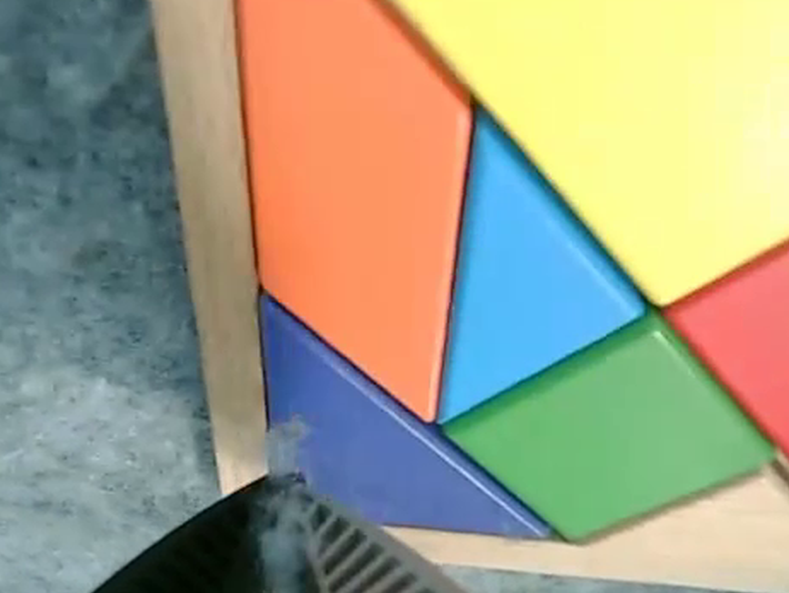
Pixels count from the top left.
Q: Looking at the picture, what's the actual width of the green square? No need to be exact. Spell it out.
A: Four centimetres.
